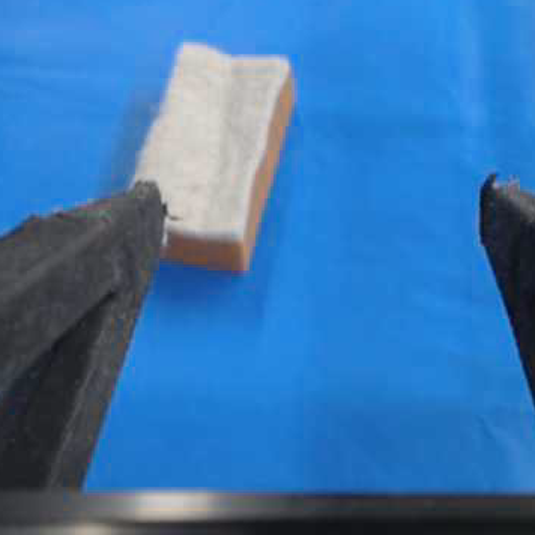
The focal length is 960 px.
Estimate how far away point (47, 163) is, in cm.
45.8
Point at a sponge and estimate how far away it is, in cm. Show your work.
Pixel: (215, 137)
Endpoints: (147, 137), (273, 172)
Span in the image = √((273 - 147)² + (172 - 137)²) = 131 px
True span ≈ 6.0 cm
Distance = focal length × true span / span in the image = 960 × 6.0 / 131 = 44.0 cm
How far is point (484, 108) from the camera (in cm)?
48.9
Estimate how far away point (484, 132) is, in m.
0.479
